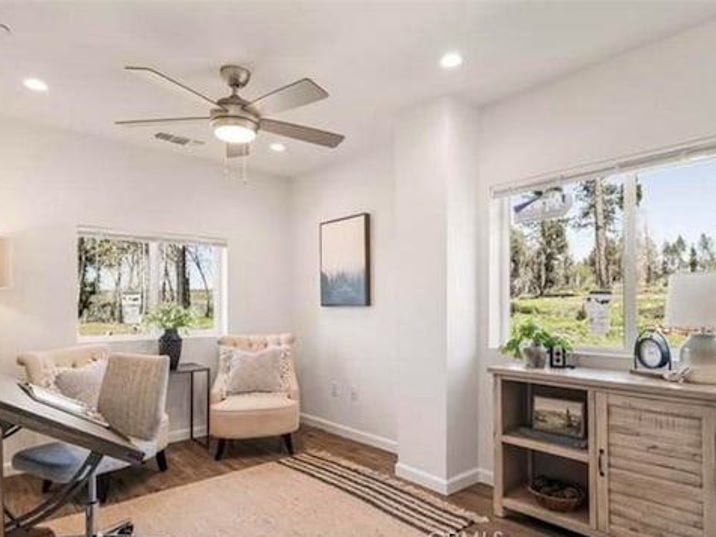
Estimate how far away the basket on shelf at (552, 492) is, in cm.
275.6
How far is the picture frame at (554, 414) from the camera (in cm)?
283.6
